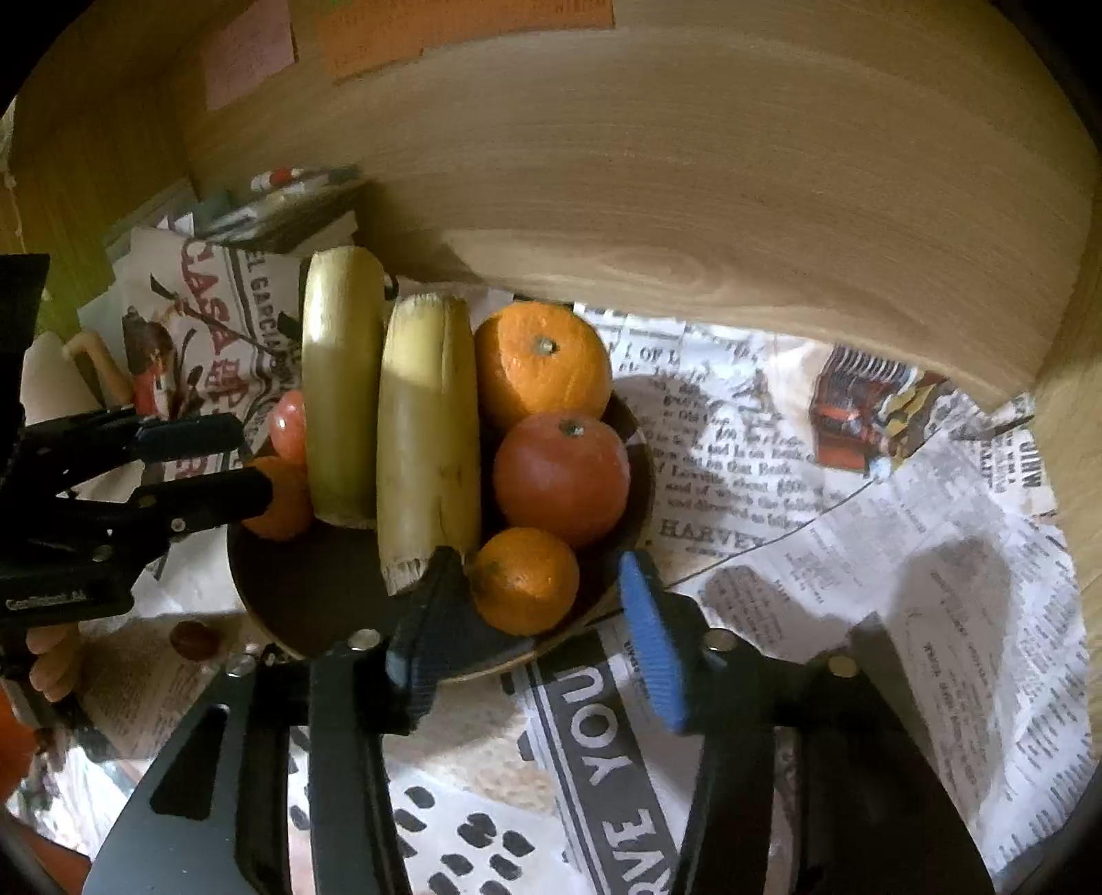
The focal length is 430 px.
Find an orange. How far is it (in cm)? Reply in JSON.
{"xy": [522, 576], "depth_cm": 11.8}
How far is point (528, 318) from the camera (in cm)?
17.2
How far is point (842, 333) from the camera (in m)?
0.203
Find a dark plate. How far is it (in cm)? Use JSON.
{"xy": [315, 588], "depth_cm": 14.5}
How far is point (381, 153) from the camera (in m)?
0.229
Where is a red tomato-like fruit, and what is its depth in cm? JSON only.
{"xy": [560, 467], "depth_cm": 13.5}
